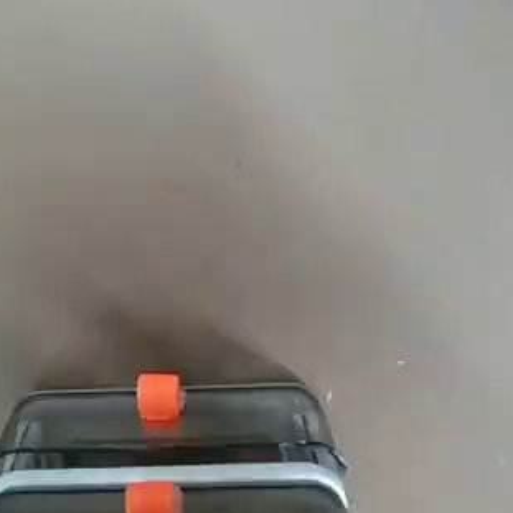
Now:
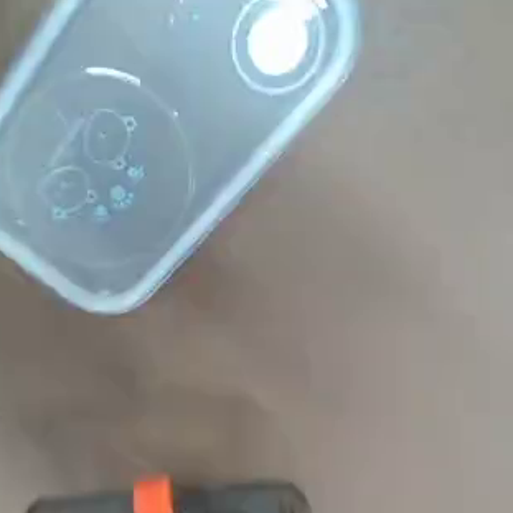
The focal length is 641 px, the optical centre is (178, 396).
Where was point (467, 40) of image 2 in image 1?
out of view
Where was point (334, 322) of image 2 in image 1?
out of view
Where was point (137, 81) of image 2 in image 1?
out of view
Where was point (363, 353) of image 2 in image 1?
[493, 55]
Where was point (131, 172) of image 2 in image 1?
out of view
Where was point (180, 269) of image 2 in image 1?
out of view
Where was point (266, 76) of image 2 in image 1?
out of view
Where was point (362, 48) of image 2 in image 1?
out of view
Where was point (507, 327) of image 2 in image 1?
out of view
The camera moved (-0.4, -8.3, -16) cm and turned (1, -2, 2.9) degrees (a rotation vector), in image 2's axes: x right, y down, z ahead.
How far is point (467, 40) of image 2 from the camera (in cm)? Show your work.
In image 1: out of view, so can't triangulate
Estimated depth ≈ 27.3 cm
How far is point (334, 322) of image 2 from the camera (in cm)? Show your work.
In image 1: out of view, so can't triangulate
Estimated depth ≈ 34.5 cm
